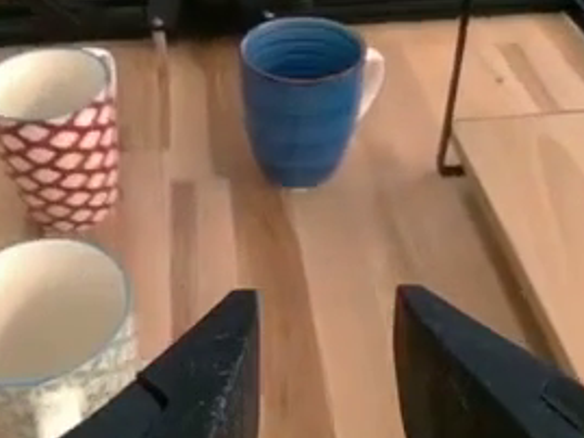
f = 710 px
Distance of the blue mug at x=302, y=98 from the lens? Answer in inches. 17.9
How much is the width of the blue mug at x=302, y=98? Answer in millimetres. 79
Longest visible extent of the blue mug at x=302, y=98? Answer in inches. 4.8
